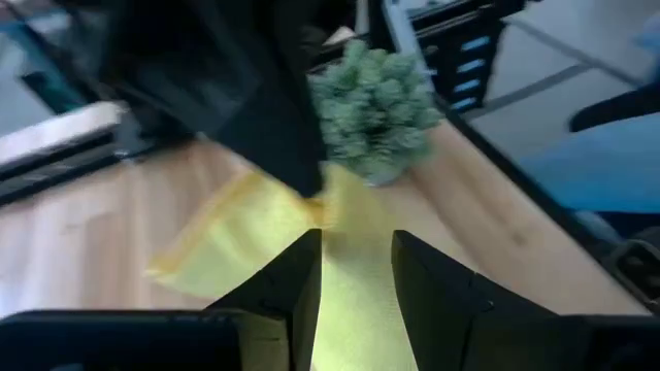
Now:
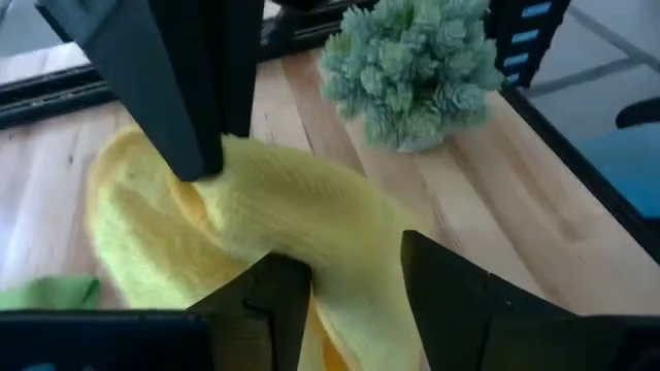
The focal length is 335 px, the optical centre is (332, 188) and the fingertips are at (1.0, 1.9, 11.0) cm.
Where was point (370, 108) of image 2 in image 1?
[333, 156]
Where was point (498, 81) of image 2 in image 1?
[438, 119]
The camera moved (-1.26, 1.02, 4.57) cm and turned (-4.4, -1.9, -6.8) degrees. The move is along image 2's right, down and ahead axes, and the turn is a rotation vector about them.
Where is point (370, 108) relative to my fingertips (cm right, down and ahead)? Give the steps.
Same point in image 1: (333, 156)
Lens distortion: small
Corrected for the turn = (333, 156) rotated by (4.4, 1.9, 6.8) degrees = (350, 131)
Parallax in y = 131 - 108 = 23 px
Pixels from centre = 131 - 188 = -57 px
Depth = (focal length * move down - pixels from centre * move ahead) / parallax = (335 * 1.02 - (-57) * 4.57) / 23 = (341.7 - (-260.49)) / 23 = 602.19 / 23 = 26.2 cm
Right of the camera = (x - centre x) * depth / focal length = (370 - 332) * 26.2 / 335 = 3.0 cm
Down from the camera = (y - centre y) * depth / focal length = (108 - 188) * 26.2 / 335 = -6.3 cm
From the fingertips = (right, down, depth) - fingertips = (3.0, -6.3, 26.2) - (1.0, 1.9, 11.0) = (2.0, -8.2, 15.2) cm
Between the fingers? no
